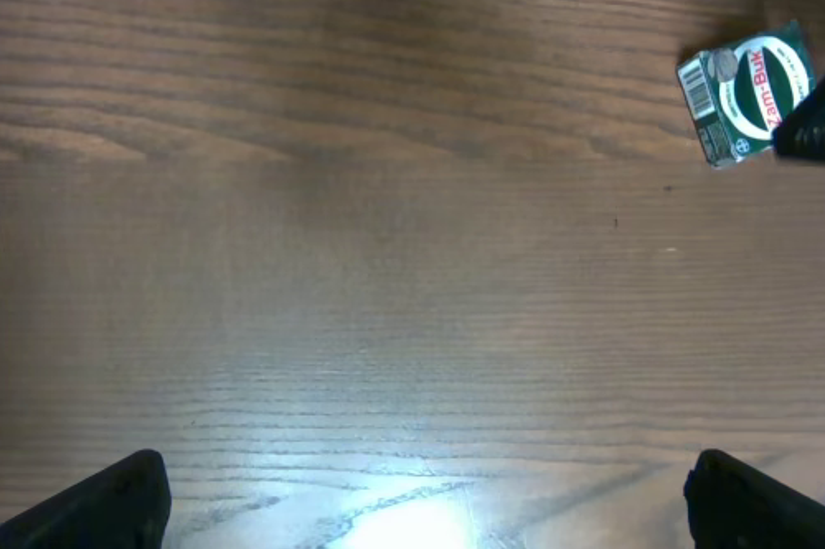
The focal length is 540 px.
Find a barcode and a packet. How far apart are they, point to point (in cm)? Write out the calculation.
Barcode: at (698, 86), depth ~ 30.0 cm
Packet: at (743, 96), depth ~ 28.8 cm
Difference in the image plane ~ 2.1 cm
Depth difference = 30.0 - 28.8 = 1.2 cm
Straight-line distance = sqrt(difference in the image plane**2 + depth difference**2) = sqrt(2.1**2 + 1.2**2) = 2.4 cm
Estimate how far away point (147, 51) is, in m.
0.28
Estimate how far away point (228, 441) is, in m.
0.29
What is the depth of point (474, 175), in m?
0.30
